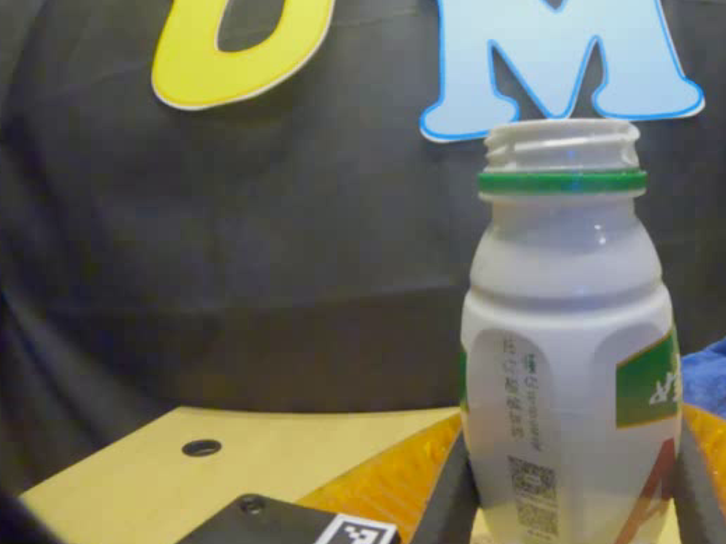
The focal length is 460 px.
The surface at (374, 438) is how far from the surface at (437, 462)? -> They're about 46.0 cm apart.
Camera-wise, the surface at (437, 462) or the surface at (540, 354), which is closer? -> Looks like the surface at (540, 354).
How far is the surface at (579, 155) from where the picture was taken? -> Close to 8.0 cm.
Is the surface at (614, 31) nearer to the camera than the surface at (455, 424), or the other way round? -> The surface at (455, 424), I think.
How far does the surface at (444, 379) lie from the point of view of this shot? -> I'd estimate 57.8 cm.
